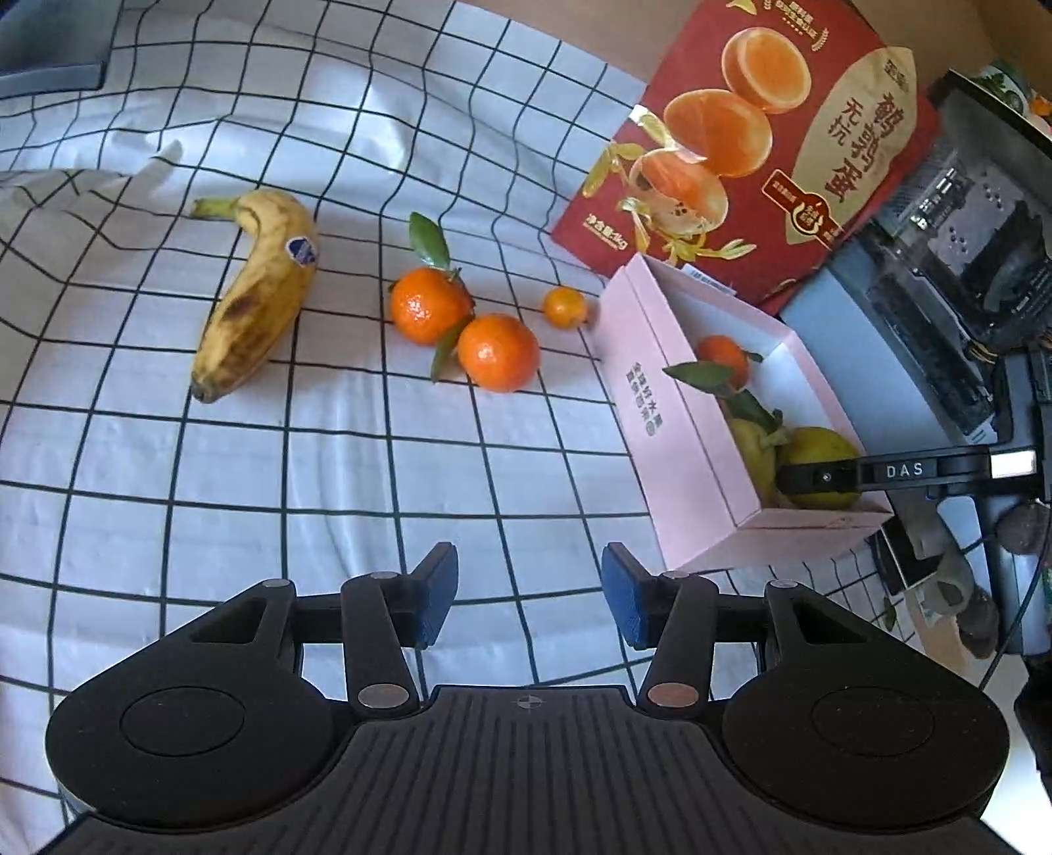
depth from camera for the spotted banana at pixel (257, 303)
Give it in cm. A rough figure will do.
18 centimetres from the camera.
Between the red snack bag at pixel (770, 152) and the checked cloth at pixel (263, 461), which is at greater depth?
The red snack bag is farther.
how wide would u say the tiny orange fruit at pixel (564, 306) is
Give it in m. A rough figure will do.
0.03 metres, roughly.
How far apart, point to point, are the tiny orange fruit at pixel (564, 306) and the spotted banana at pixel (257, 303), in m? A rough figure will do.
My estimate is 0.20 metres.
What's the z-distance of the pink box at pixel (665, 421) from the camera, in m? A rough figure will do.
About 0.27 metres from the camera.
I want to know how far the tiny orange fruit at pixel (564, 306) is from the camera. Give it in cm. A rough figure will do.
Its depth is about 32 centimetres.
